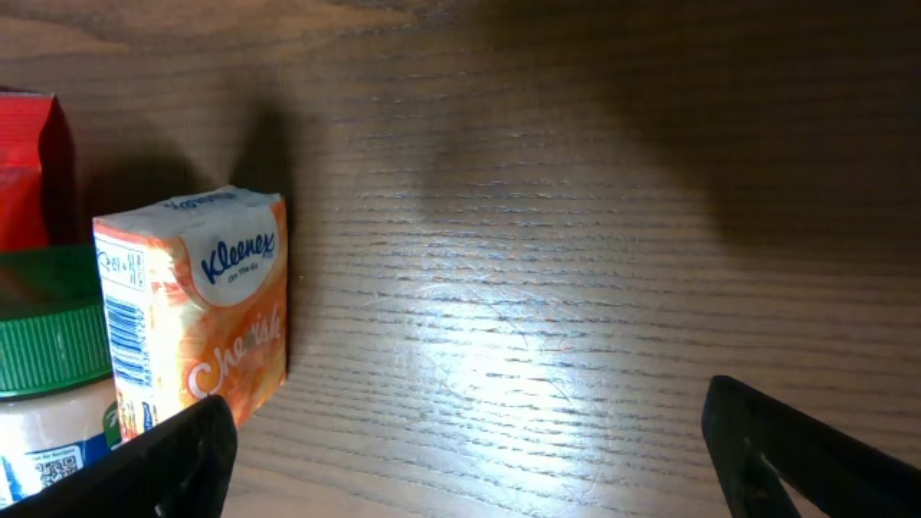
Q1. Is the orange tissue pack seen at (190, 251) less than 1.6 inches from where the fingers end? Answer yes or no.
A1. no

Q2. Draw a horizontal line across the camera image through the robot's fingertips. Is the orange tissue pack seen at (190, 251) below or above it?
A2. above

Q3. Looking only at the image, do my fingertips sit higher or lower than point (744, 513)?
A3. higher

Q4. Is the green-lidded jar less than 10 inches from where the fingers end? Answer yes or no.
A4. yes

